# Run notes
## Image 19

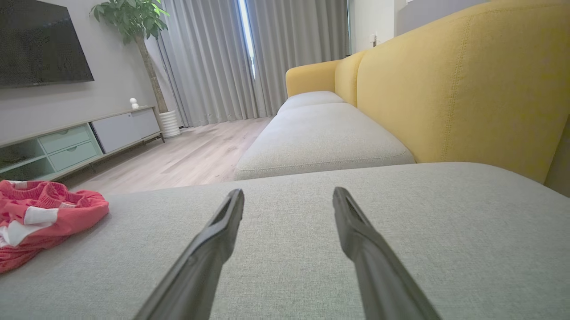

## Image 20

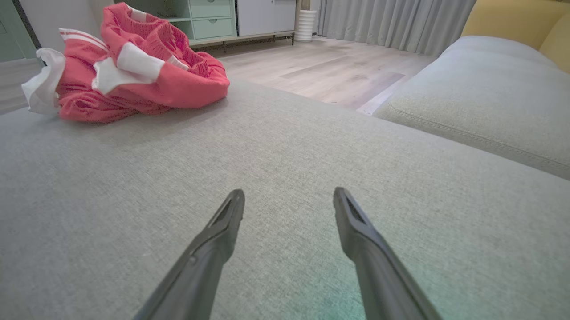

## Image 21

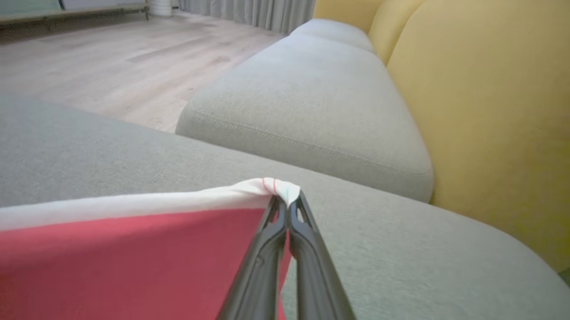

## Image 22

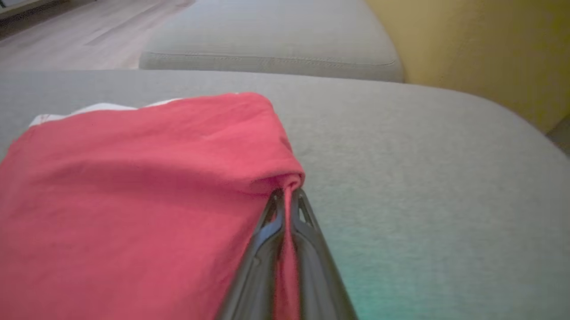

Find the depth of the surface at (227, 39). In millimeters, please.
438 millimetres
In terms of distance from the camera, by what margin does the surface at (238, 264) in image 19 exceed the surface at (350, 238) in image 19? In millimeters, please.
171 millimetres
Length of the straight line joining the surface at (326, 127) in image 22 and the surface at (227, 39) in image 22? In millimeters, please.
364 millimetres
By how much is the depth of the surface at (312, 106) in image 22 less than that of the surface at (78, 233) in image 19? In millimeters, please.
139 millimetres
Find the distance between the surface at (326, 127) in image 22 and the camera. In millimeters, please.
206 millimetres
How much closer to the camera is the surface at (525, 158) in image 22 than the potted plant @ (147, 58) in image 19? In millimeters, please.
2736 millimetres
